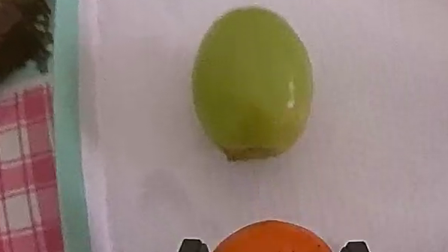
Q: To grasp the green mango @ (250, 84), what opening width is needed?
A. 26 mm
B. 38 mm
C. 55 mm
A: B. 38 mm
